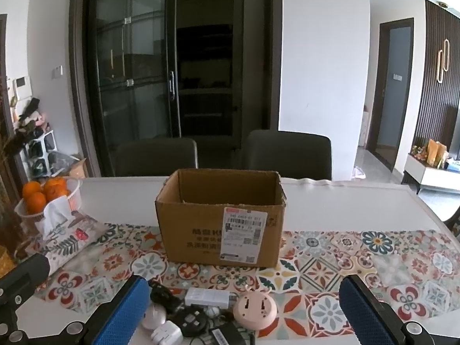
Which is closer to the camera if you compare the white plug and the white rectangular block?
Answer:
The white plug.
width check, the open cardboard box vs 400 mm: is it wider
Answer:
No.
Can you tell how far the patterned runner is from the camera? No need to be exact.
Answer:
523 mm.
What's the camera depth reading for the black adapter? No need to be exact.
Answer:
328 mm.
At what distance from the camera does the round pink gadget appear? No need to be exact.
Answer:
371 mm.
